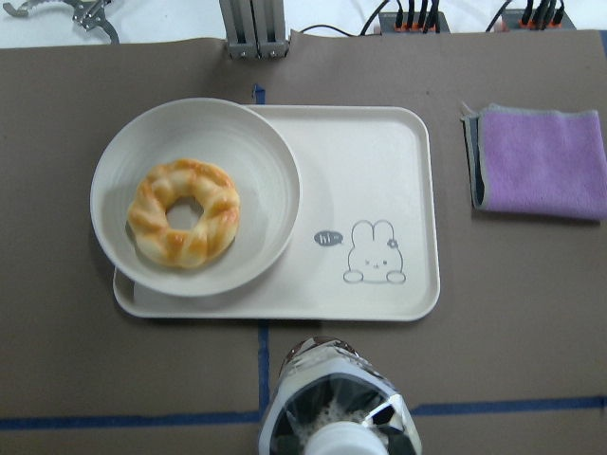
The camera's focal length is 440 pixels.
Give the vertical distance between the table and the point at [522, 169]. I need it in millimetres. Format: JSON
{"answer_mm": 15}

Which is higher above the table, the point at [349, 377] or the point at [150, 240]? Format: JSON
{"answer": "point at [349, 377]"}

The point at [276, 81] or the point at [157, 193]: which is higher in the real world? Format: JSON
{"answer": "point at [157, 193]"}

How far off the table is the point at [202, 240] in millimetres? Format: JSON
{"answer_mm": 36}

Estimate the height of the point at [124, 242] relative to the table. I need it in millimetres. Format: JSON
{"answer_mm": 23}

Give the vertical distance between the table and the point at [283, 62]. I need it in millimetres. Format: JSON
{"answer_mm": 0}

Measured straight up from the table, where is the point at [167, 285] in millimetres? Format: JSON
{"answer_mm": 25}

